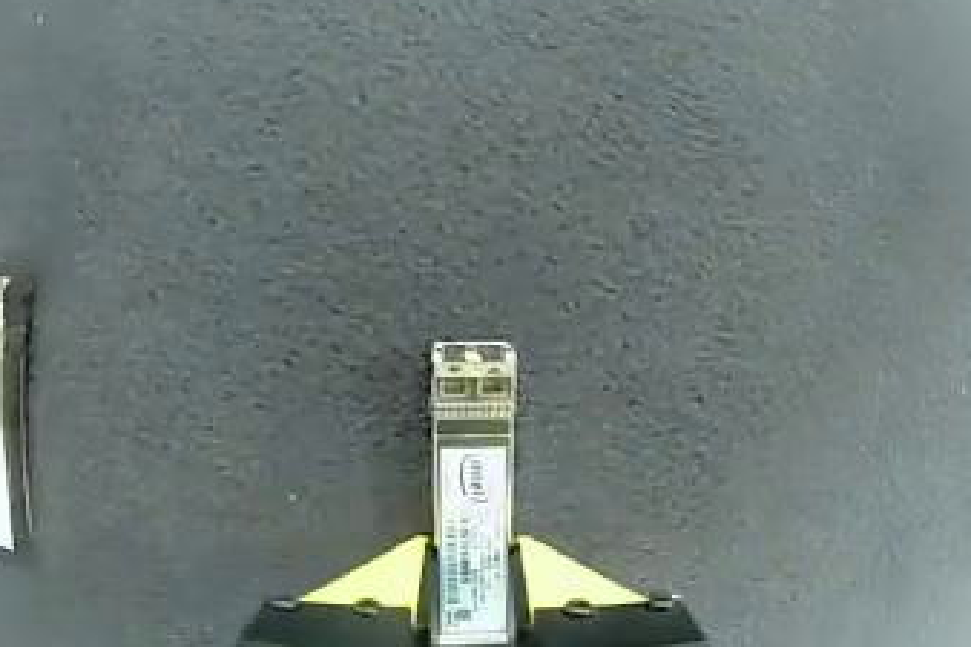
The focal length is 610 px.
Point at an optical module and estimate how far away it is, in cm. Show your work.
Position in the image: (475, 441)
Edge pixels: (432, 494), (512, 494)
Span in pixels = 512 - 432 = 80 px
Actual span ≈ 1.4 cm
Distance from the camera = focal length * actual span / span in pixels = 610 * 1.4 / 80 = 10.7 cm
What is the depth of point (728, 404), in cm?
11.4
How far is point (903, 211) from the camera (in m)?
0.119
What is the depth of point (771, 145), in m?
0.116
